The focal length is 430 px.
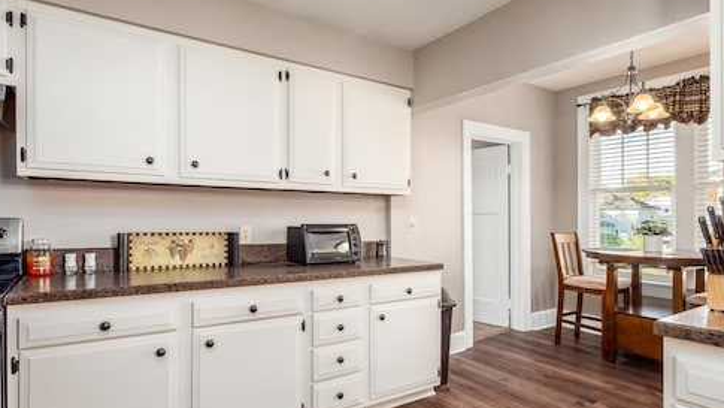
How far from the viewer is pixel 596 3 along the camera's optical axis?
2158mm

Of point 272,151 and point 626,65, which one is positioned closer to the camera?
point 272,151

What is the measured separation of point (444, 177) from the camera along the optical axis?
3.77 metres

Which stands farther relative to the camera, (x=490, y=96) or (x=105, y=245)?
(x=490, y=96)

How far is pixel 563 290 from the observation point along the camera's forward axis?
3.96 metres

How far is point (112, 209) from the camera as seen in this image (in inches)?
94.2

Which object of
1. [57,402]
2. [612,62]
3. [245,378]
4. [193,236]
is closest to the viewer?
[57,402]

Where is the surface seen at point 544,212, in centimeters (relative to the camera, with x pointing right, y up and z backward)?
(197, -10, -467)

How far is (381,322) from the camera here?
8.43 ft

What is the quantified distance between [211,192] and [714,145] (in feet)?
7.97

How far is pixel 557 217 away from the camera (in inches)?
187

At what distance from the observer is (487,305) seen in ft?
15.4

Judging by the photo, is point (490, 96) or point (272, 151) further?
point (490, 96)

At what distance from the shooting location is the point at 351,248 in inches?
111

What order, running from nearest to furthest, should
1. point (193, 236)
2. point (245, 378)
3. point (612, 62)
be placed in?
1. point (245, 378)
2. point (193, 236)
3. point (612, 62)

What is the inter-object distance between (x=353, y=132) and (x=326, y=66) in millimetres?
456

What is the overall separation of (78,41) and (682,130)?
4514mm

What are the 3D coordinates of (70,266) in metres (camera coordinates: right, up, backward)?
(-1.47, -0.32, -2.20)

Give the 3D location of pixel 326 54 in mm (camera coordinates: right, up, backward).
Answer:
(-233, 975, -2895)

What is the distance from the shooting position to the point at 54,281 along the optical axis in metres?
1.95

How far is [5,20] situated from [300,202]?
5.73 feet

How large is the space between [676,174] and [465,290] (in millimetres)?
2142

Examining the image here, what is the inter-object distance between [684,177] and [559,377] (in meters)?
2.14
